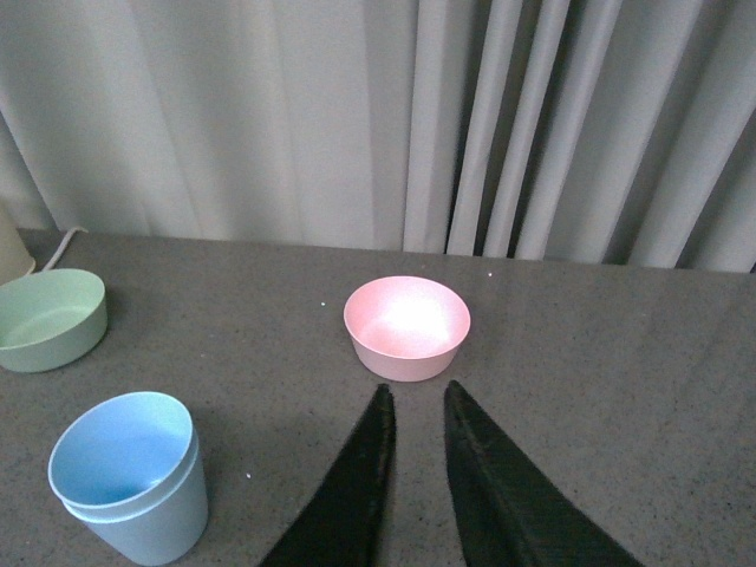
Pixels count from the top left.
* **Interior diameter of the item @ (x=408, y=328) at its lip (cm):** 11
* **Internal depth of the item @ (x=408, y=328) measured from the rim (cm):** 4
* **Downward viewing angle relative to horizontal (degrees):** 35
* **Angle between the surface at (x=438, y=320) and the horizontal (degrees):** 56
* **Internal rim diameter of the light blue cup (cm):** 7
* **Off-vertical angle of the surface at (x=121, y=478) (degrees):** 12
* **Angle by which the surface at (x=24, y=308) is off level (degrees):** 70
